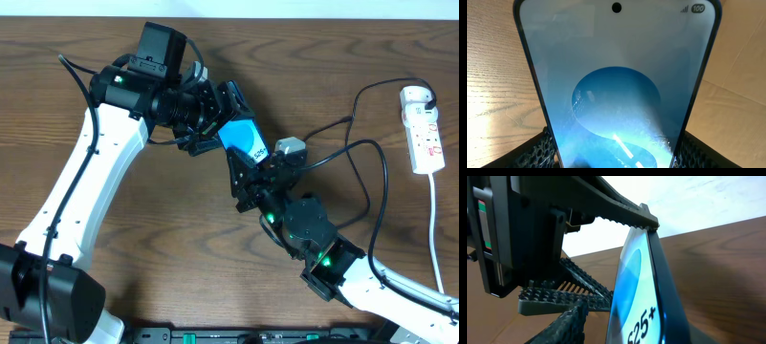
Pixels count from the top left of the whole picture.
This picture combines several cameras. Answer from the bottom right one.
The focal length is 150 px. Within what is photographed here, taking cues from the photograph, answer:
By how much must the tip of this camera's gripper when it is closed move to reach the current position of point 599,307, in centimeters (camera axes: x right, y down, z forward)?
(-1.3, 0.8, 3.9)

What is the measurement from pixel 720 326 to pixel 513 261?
0.320 metres

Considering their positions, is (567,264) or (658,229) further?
(658,229)

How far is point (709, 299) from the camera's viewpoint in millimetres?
307

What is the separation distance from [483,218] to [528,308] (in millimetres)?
69

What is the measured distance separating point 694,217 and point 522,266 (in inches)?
19.73

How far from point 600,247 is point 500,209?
76.6 centimetres

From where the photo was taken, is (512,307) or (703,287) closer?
(703,287)

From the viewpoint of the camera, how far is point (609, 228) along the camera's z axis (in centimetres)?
71.9

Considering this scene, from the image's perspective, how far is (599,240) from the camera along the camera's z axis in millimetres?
799

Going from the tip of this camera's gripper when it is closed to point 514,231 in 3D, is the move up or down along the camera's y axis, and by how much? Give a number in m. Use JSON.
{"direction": "up", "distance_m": 0.050}

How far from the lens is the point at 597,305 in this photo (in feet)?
0.439

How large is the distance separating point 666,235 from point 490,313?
33.39 inches

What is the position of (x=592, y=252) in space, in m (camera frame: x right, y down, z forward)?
(-0.134, -0.039, 0.899)

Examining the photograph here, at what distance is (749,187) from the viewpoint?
1.224 feet

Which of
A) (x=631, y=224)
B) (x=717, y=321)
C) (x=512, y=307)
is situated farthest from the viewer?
(x=512, y=307)

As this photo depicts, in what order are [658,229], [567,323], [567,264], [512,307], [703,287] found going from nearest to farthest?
1. [567,323]
2. [567,264]
3. [703,287]
4. [658,229]
5. [512,307]

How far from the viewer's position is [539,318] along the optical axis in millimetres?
636

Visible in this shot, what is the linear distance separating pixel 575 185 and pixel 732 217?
50.8 cm

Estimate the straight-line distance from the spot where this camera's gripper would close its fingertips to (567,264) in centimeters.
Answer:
8.6

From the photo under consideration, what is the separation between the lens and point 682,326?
44mm

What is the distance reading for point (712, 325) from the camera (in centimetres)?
27.0

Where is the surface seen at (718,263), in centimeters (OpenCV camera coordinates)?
(24.9, 1.1, 36.3)

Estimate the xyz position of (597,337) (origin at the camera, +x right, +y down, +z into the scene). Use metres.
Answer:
(-0.047, 0.204, 0.395)

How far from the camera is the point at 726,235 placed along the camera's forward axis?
417 millimetres

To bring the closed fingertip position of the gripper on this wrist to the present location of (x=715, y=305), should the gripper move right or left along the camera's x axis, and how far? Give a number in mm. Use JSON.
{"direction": "right", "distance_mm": 195}

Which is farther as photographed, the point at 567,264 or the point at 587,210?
the point at 567,264
